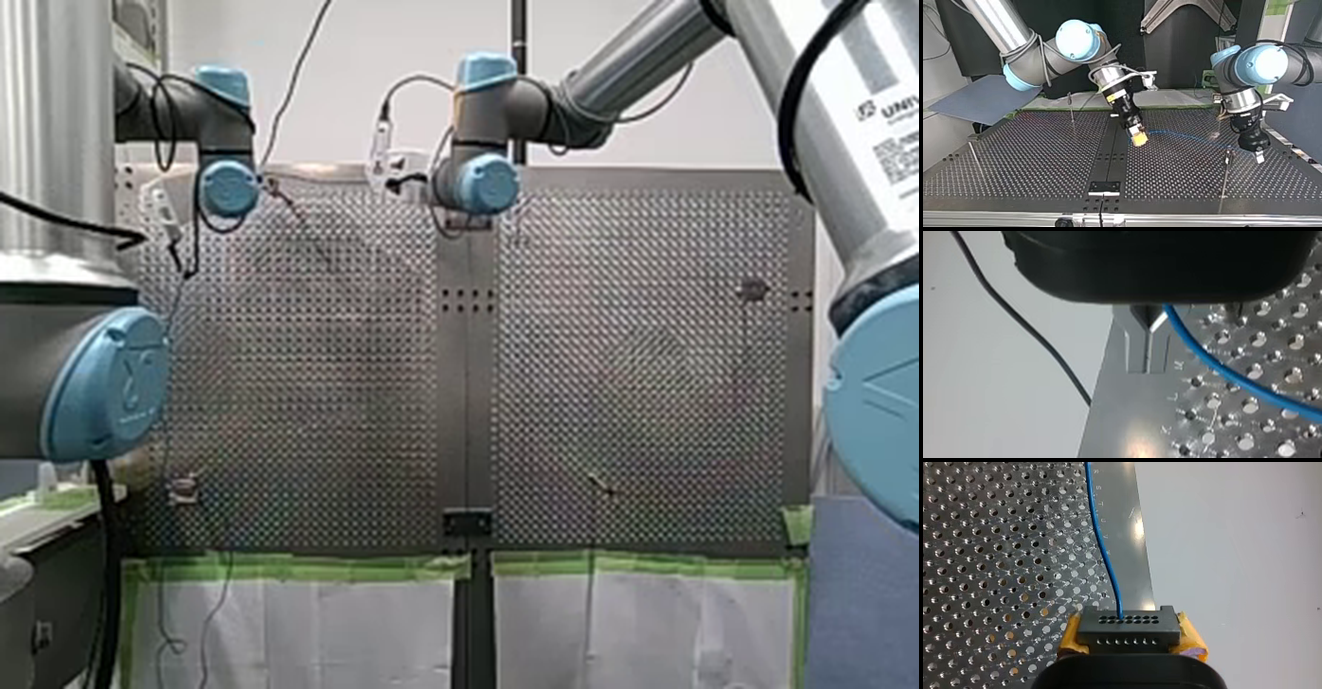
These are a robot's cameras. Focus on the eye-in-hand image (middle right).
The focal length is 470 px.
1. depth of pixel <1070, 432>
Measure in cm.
approximately 103.2 centimeters
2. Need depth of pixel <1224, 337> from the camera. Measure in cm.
approximately 28.2 centimeters
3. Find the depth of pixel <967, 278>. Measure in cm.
approximately 131.3 centimeters
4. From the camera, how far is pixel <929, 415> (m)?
approximately 1.173 meters
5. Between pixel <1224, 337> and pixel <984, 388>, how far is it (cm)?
approximately 96.5 centimeters
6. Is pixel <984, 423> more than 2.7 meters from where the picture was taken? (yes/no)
no
